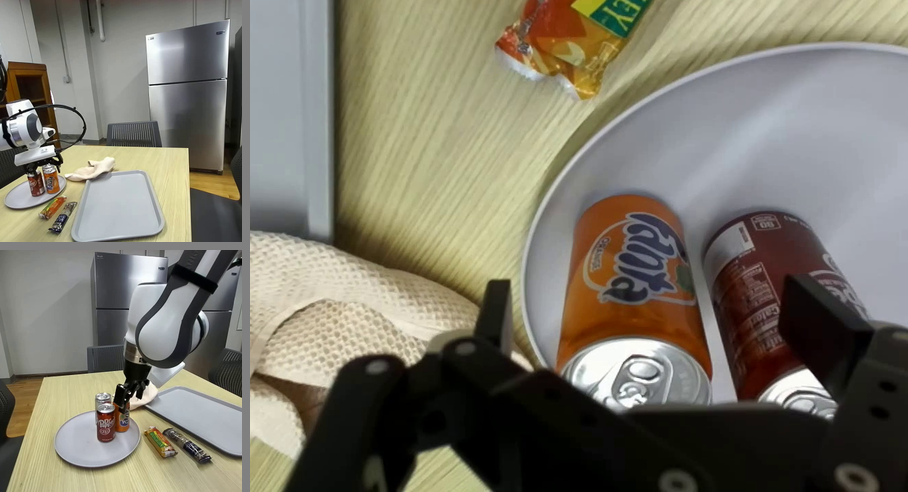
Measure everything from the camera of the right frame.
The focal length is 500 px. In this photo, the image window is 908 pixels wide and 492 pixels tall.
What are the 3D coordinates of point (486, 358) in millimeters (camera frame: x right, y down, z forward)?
(-20, 24, 107)

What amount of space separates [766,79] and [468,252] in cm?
17.3

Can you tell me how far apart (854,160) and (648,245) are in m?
0.110

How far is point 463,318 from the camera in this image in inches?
10.77

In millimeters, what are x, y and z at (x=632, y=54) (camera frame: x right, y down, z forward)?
(23, -84, 219)

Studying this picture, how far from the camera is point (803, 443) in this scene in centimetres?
8.7

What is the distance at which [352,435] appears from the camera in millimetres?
84

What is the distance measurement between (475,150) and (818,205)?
17.2 centimetres

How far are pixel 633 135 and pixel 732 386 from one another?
182 millimetres

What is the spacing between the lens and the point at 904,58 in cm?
20.5

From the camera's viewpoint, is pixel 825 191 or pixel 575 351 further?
pixel 825 191

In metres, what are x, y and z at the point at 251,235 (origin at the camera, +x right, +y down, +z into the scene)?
(-0.163, -0.005, 0.241)

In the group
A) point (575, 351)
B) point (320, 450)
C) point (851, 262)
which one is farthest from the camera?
point (851, 262)

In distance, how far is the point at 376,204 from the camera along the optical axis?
26.6 cm

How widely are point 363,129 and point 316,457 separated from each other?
7.82 inches

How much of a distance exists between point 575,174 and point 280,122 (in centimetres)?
14.7

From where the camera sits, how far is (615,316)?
0.586 ft

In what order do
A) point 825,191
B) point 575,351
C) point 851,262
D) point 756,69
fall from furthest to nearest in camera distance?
1. point 851,262
2. point 825,191
3. point 756,69
4. point 575,351

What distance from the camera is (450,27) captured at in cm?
21.5

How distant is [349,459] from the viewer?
0.078m

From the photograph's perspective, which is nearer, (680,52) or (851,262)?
(680,52)

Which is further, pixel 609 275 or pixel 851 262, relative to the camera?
pixel 851 262

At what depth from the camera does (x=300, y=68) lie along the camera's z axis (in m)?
0.224
